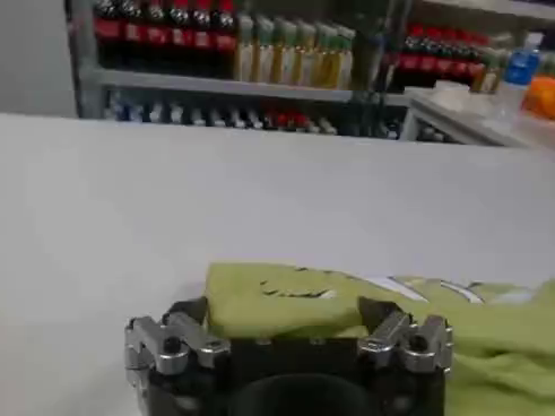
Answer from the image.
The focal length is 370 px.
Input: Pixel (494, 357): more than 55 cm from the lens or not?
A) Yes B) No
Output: B
